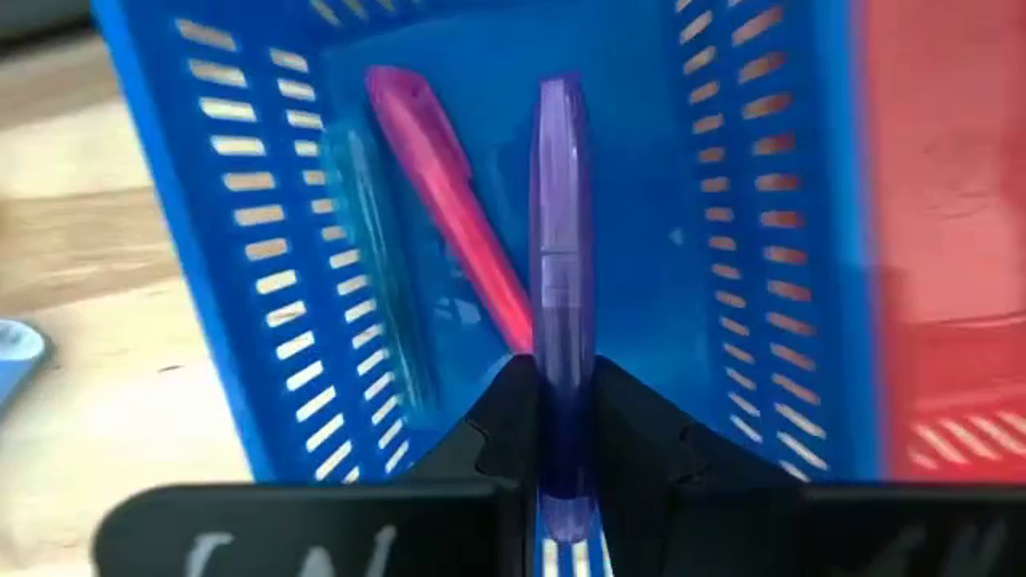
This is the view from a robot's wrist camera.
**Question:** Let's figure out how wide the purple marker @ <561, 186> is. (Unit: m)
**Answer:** 0.010 m

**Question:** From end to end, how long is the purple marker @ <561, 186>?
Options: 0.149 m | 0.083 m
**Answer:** 0.083 m

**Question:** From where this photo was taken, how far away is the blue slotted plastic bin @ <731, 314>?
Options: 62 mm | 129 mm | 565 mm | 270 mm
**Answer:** 129 mm

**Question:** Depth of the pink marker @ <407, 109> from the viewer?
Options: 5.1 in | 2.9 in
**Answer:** 5.1 in

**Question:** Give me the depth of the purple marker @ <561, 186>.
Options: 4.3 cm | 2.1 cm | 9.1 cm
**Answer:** 9.1 cm

